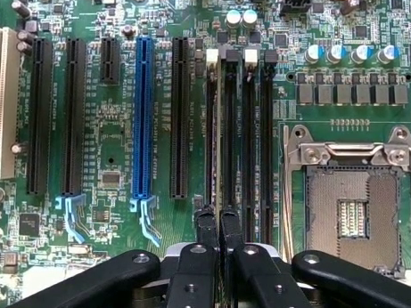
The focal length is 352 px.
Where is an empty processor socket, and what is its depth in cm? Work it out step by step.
Location: (349, 209)
Edge pixels: (309, 218), (397, 216)
Size in the image = sqrt((397 - 309)**2 + (218 - 216)**2) = 88 px
True size ~ 4.8 cm
Depth = focal length * true size / size in the image = 352 * 4.8 / 88 = 19.2 cm
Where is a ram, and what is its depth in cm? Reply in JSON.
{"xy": [219, 130], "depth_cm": 19.7}
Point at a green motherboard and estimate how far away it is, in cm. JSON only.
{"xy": [109, 200], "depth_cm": 20.1}
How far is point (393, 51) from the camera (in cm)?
19.1
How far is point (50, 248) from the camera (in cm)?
20.1
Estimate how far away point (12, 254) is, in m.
0.20
